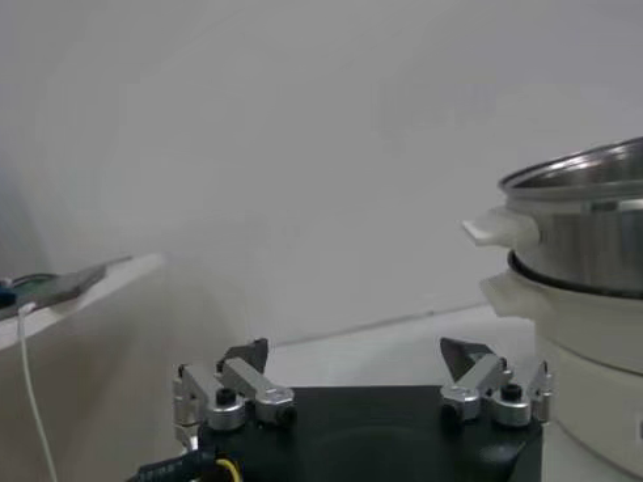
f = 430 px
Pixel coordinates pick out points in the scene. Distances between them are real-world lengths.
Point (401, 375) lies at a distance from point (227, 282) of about 13.6 in.
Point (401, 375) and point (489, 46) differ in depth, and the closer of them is point (401, 375).
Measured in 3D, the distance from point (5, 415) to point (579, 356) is 40.4 in.
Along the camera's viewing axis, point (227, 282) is 29.0 in out.
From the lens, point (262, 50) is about 26.0 in away.
